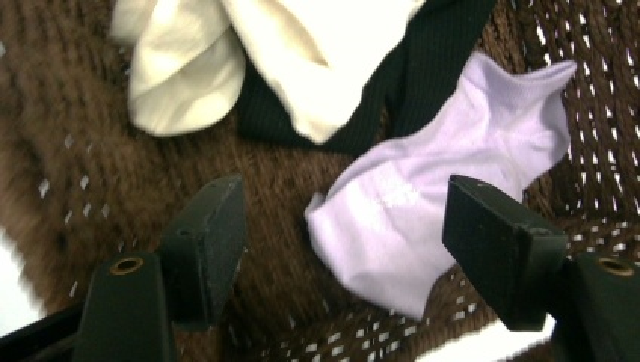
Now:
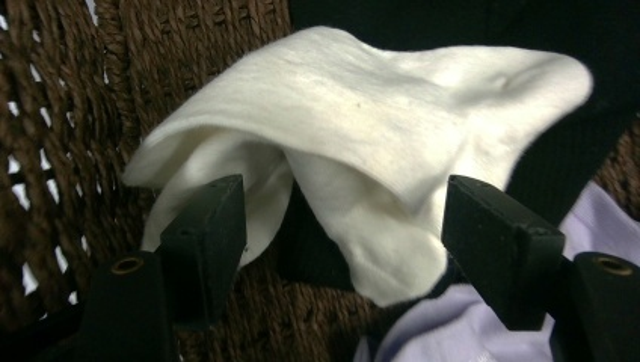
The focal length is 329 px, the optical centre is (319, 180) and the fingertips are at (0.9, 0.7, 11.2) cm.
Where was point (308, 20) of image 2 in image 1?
out of view
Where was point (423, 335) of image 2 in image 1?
[359, 176]
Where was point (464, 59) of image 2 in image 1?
out of view
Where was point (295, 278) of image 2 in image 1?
[252, 137]
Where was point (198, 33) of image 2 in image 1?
out of view
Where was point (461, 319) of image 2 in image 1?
[387, 161]
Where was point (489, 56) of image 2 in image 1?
out of view
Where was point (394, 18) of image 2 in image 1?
out of view
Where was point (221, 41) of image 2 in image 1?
out of view
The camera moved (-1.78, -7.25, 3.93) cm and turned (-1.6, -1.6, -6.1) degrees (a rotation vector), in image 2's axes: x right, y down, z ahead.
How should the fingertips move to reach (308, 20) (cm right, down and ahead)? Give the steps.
Same point in image 1: out of view, so can't triangulate
Depth ~ 13.9 cm
Right of the camera = (x - centre x) * depth / focal length = (308 - 319) * 13.9 / 329 = -0.5 cm
Down from the camera = (y - centre y) * depth / focal length = (20 - 180) * 13.9 / 329 = -6.8 cm
From the fingertips = (right, down, depth) - fingertips = (-0.5, -6.8, 13.9) - (0.9, 0.7, 11.2) = (-1.4, -7.5, 2.7) cm
Is that point where the fingertips would close? no
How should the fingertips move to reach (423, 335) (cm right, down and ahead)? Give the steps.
Same point in image 1: (359, 176)
Lens distortion: small
With the camera's turn undone = (359, 176) rotated by (1.6, 1.6, 6.1) degrees = (369, 172)
Disparity in y = 172 - 335 = -163 px
Pixels from centre = 172 - 180 = -8 px
Depth = (focal length * move down - pixels from centre * move ahead) / disparity = (329 * (-7.25) - (-8) * 3.93) / (-163) = (-2385.25 - (-31.44)) / (-163) = -2353.81 / (-163) = 14.4 cm
Right of the camera = (x - centre x) * depth / focal length = (423 - 319) * 14.4 / 329 = 4.6 cm
Down from the camera = (y - centre y) * depth / focal length = (335 - 180) * 14.4 / 329 = 6.8 cm
From the fingertips = (right, down, depth) - fingertips = (4.6, 6.8, 14.4) - (0.9, 0.7, 11.2) = (3.7, 6.1, 3.2) cm
Is that point where the fingertips would close? no
